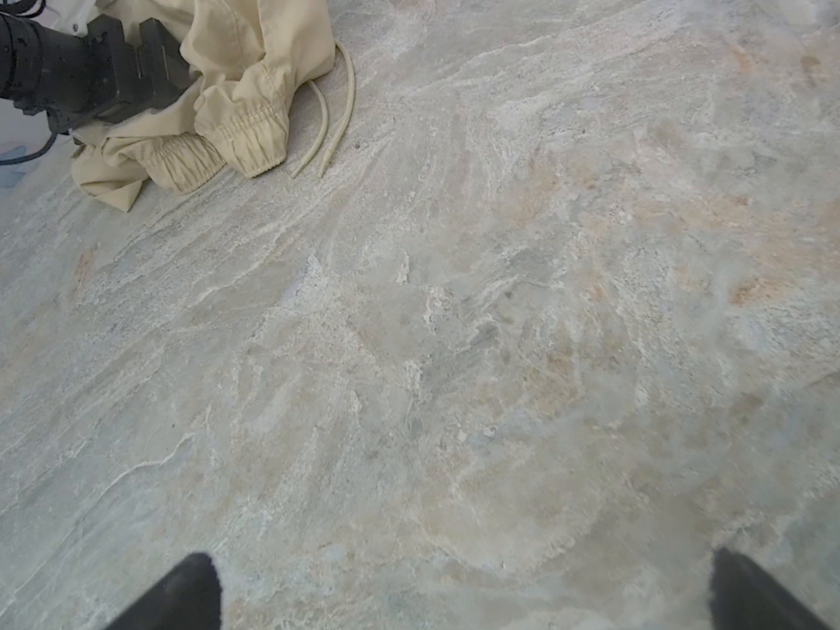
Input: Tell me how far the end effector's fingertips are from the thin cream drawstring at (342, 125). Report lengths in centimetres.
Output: 43.1
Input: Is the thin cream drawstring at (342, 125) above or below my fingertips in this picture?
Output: above
